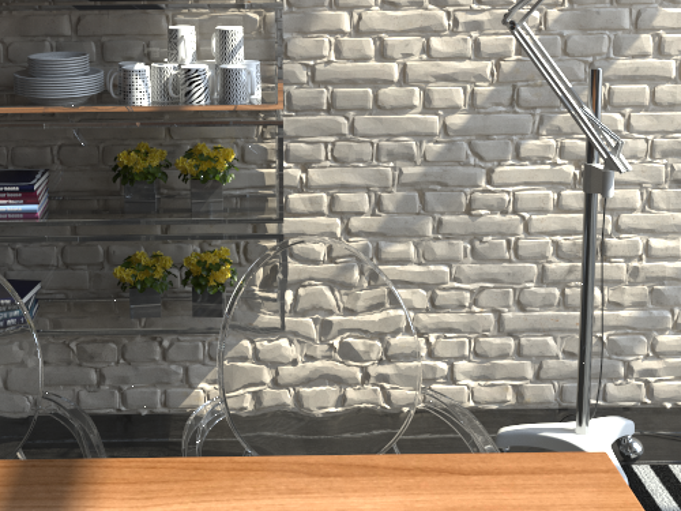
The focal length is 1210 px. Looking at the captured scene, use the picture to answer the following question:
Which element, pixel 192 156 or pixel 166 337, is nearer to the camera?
pixel 192 156

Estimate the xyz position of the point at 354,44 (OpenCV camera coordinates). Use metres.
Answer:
(0.04, -0.62, 3.50)

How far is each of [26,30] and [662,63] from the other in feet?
6.13

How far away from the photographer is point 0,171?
3452 millimetres

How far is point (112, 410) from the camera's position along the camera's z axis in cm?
378

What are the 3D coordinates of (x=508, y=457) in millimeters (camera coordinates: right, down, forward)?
(255, 305, 1910)

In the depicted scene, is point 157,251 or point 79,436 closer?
point 79,436

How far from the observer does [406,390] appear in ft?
7.43

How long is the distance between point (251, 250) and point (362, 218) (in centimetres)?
35

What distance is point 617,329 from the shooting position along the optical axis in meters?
3.83

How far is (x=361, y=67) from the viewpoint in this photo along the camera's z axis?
139 inches

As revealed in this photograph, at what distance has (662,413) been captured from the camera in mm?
3874

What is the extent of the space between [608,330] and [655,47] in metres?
0.88

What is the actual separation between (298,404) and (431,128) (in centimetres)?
153

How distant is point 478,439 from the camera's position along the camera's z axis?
211 cm

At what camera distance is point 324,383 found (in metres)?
2.25

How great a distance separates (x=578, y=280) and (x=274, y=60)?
1.15m

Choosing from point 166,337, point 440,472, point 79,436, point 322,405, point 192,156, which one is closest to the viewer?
point 440,472

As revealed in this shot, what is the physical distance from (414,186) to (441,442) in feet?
2.49

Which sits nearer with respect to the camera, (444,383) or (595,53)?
(595,53)

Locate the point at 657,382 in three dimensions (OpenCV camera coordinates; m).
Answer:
(0.98, 0.39, 3.90)

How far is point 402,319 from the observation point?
7.44 feet

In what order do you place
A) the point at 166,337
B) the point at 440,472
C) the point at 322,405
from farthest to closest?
the point at 166,337 → the point at 322,405 → the point at 440,472
